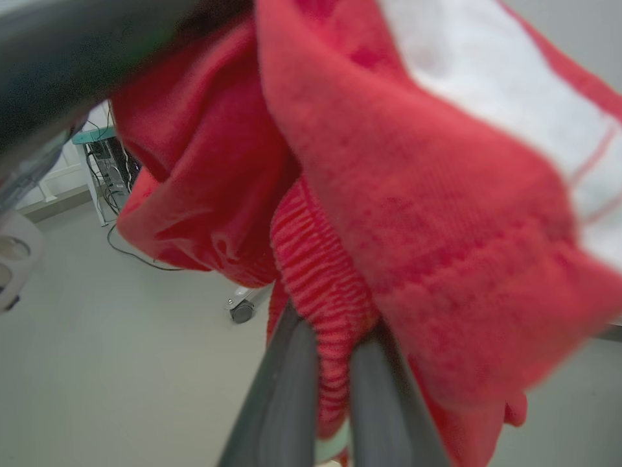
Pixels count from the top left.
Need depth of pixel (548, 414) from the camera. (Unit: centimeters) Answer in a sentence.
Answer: Relative to the camera, pixel (548, 414) sits at a depth of 50.8 cm.
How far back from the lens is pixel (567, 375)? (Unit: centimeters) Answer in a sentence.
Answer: From the viewpoint of this photo, pixel (567, 375) is 55.8 cm away.
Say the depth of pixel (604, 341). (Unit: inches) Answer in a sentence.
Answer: Along the camera's viewing axis, pixel (604, 341) is 23.4 in out.
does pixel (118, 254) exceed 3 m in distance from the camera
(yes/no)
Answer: no
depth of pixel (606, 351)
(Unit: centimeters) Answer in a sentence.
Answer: Pixel (606, 351) sits 58.0 cm from the camera.
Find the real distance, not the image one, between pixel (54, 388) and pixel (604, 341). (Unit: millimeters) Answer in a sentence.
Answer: Between pixel (54, 388) and pixel (604, 341), the distance is 1288 mm.
